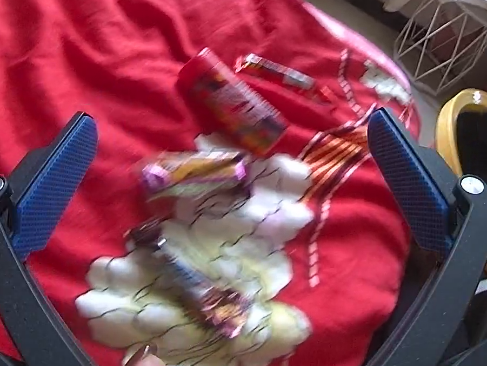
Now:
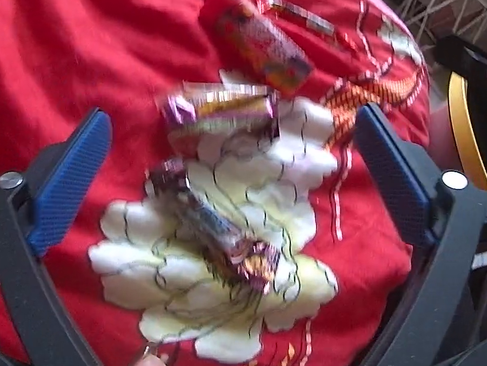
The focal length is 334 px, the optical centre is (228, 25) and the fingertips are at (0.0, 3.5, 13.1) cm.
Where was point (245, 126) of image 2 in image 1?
[217, 188]
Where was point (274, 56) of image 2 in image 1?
[246, 119]
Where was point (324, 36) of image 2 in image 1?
[302, 90]
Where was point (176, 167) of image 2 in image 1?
[153, 227]
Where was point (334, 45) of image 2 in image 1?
[312, 98]
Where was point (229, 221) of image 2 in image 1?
[202, 274]
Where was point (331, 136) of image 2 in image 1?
[308, 189]
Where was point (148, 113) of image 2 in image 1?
[127, 180]
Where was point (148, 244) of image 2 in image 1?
[130, 293]
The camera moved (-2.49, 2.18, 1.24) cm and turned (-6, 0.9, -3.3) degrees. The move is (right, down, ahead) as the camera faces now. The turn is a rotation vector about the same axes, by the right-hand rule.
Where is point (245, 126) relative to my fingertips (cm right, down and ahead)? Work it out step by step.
Match in image 1: (217, 188)
Lens distortion: large, but it has little effect on this depth
Corrected for the turn = (217, 188) rotated by (6, -0.9, 3.3) degrees = (204, 146)
Disparity in x = 204 - 245 = -41 px
Pixels from centre = 204 - 228 = -24 px
Depth = (focal length * move right - pixels from centre * move ahead) / disparity = (334 * (-2.49) - (-24) * 1.24) / (-41) = (-831.66 - (-29.76)) / (-41) = -801.9 / (-41) = 19.6 cm
Right of the camera ~ 1.1 cm
Down from the camera ~ 6.1 cm
From the fingertips = (right, down, depth) - fingertips = (1.1, 6.1, 19.6) - (0.0, 3.5, 13.1) = (1.1, 2.6, 6.5) cm
If I closed now, would that point be between the fingertips? no
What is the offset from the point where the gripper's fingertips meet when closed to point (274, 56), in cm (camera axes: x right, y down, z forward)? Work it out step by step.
Match in image 1: (246, 119)
Lens distortion: small
Corrected for the turn = (246, 119) rotated by (6, -0.9, 3.3) degrees = (236, 83)
Disparity in x = 236 - 274 = -38 px
Pixels from centre = 236 - 228 = 8 px
Depth = (focal length * move right - pixels from centre * move ahead) / disparity = (334 * (-2.49) - 8 * 1.24) / (-38) = (-831.66 - 9.92) / (-38) = -841.58 / (-38) = 22.1 cm
Right of the camera = (x - centre x) * depth / focal length = (274 - 228) * 22.1 / 334 = 3.0 cm
Down from the camera = (y - centre y) * depth / focal length = (56 - 25) * 22.1 / 334 = 2.1 cm
From the fingertips = (right, down, depth) - fingertips = (3.0, 2.1, 22.1) - (0.0, 3.5, 13.1) = (3.0, -1.4, 9.0) cm
If I closed now, would that point be between the fingertips? no
